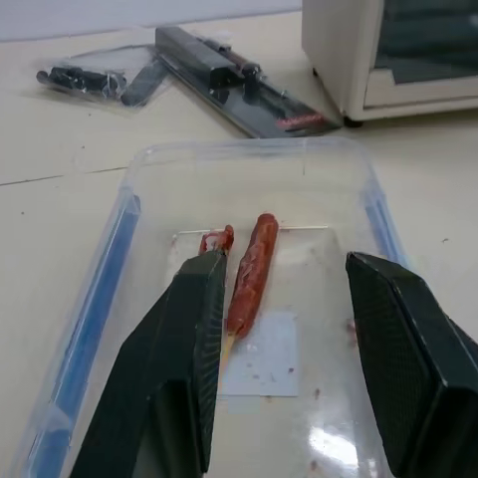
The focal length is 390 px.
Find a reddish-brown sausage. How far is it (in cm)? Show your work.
Position in the image: (251, 270)
Opposite edges: (237, 272), (266, 280)
Apparent size = sqrt((266 - 237)^2 + (280 - 272)^2) = 30 px
True size: about 1.8 cm
Distance from the camera = focal length * true size / apparent size = 390 * 1.8 / 30 = 23.4 cm
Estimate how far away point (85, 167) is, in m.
0.335
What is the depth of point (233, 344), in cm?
20.6
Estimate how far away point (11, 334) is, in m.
0.216
